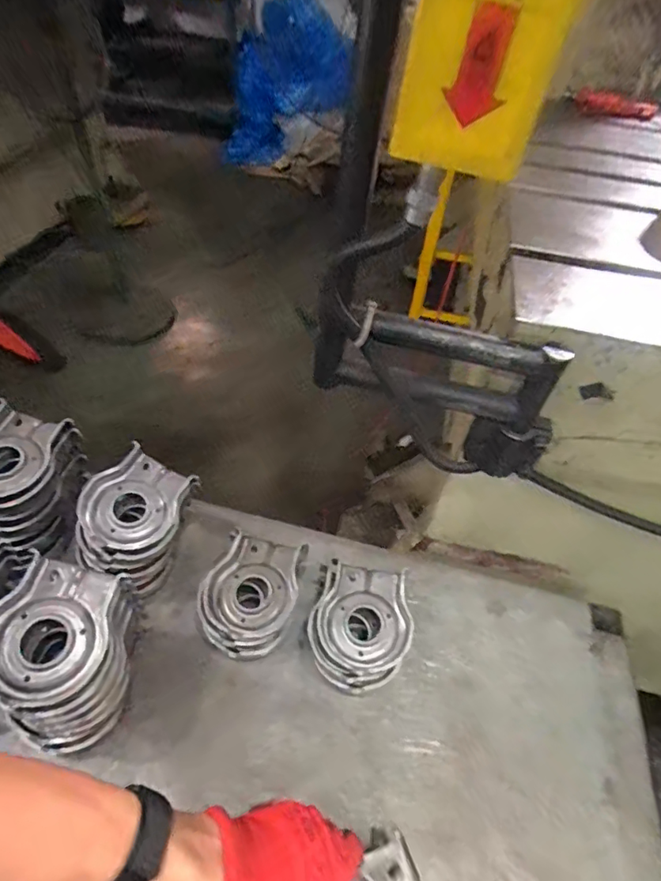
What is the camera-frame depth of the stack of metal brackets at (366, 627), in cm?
58.9
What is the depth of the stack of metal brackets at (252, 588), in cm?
60.0
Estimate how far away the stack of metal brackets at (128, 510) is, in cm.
62.3
